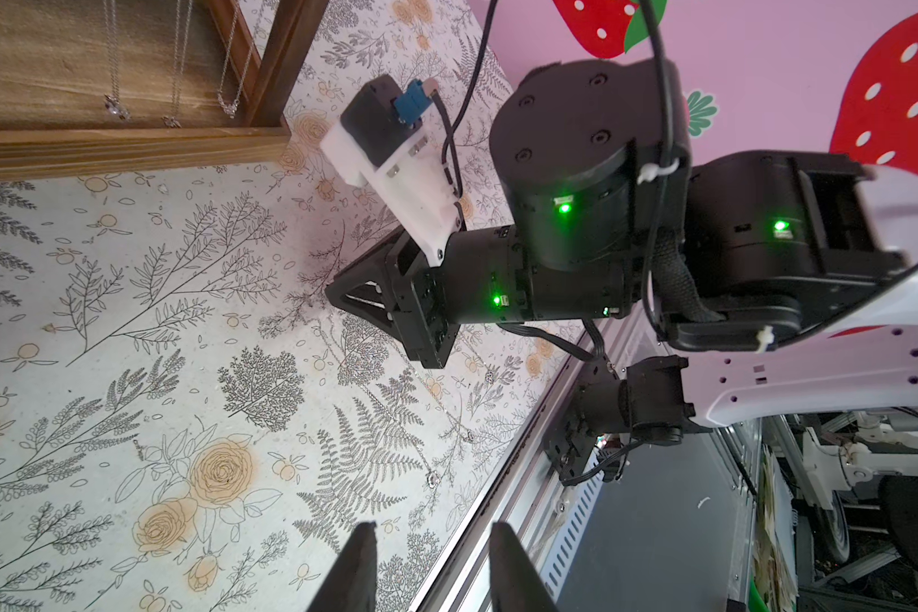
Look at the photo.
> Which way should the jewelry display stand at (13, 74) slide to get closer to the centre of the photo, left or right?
right
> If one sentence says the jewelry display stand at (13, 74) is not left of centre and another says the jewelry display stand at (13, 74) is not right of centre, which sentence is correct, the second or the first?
the second
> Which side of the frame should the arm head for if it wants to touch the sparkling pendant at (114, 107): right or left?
left
